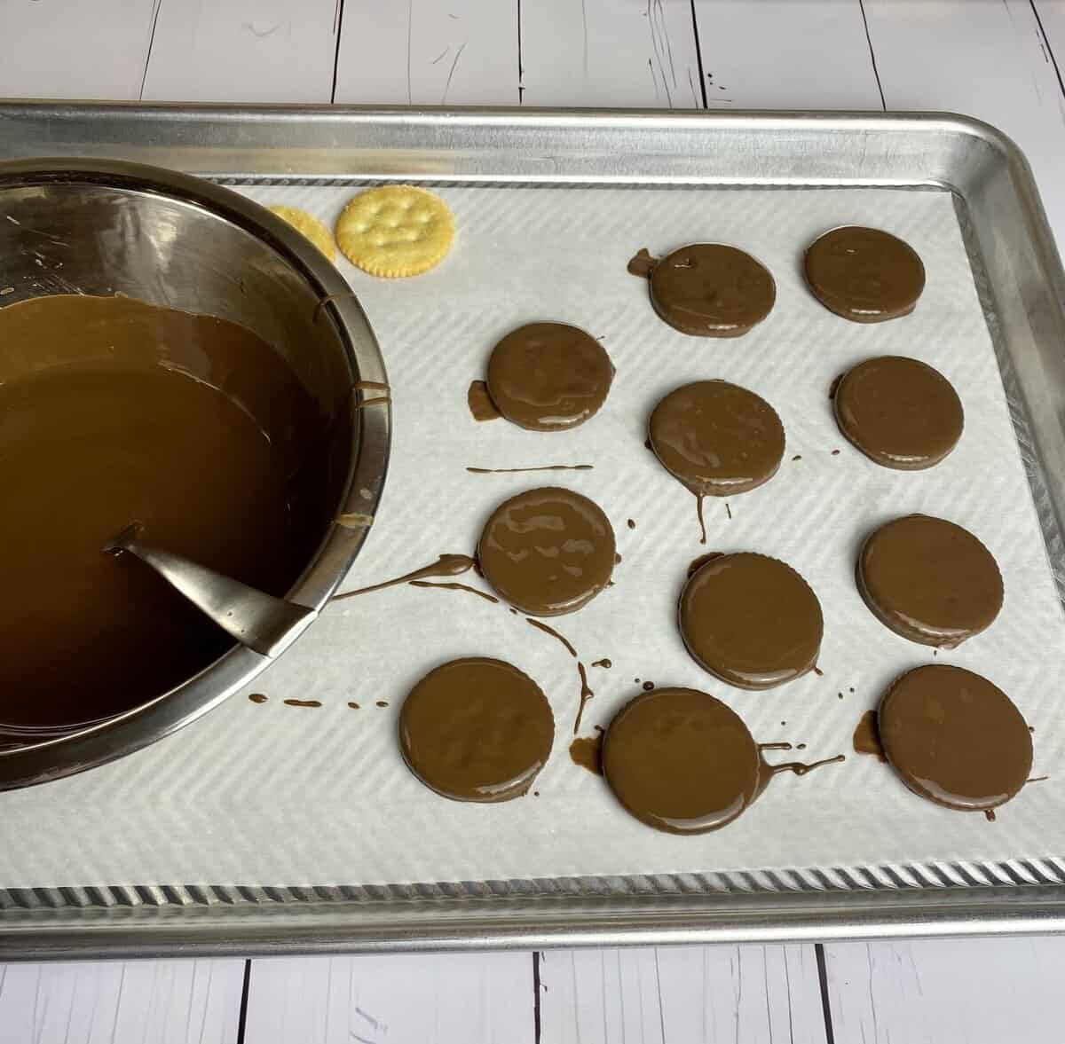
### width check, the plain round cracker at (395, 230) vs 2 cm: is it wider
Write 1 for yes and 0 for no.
1

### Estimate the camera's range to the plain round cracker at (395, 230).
approx. 59.3 cm

